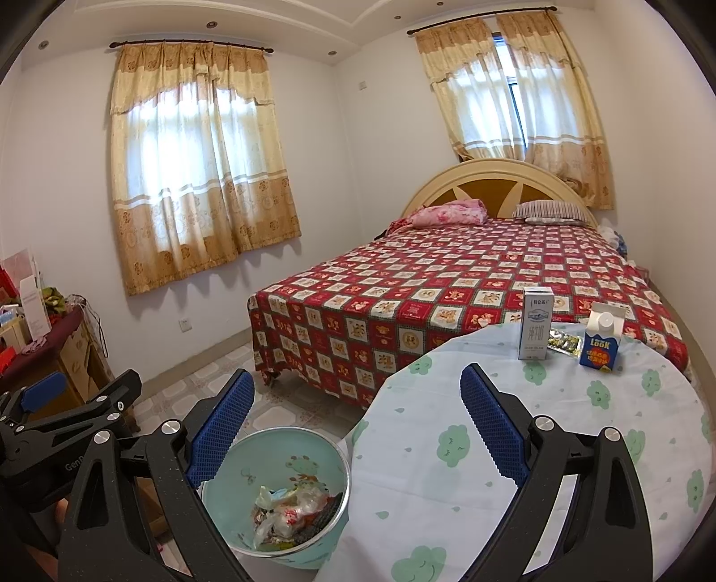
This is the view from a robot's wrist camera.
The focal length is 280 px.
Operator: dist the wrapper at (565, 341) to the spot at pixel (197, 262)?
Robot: 6.5 ft
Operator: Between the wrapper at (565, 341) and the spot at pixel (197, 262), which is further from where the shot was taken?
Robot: the spot at pixel (197, 262)
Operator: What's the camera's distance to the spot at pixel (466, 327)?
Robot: 2.0 ft
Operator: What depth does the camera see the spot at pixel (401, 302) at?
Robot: 2.6 ft
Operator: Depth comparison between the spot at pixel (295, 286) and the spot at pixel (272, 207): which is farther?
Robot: the spot at pixel (272, 207)
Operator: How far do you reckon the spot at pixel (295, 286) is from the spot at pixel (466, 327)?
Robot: 2.6 ft
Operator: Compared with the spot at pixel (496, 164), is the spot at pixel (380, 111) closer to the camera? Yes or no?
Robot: no
